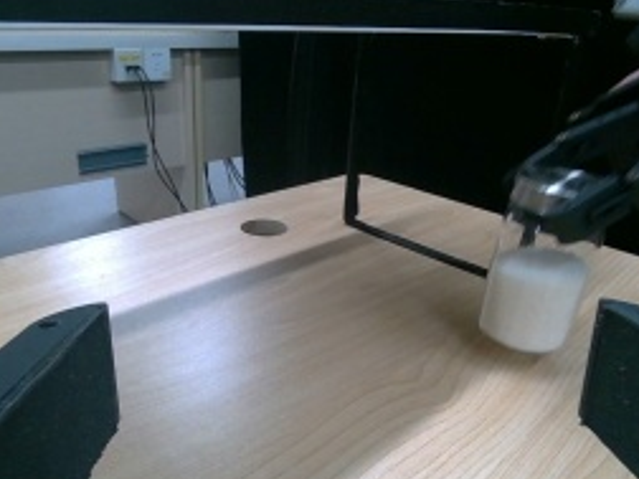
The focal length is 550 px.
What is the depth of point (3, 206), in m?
2.703
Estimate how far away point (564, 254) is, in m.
0.449
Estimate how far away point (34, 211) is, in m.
2.671
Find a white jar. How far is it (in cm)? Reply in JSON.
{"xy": [531, 295], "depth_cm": 43.5}
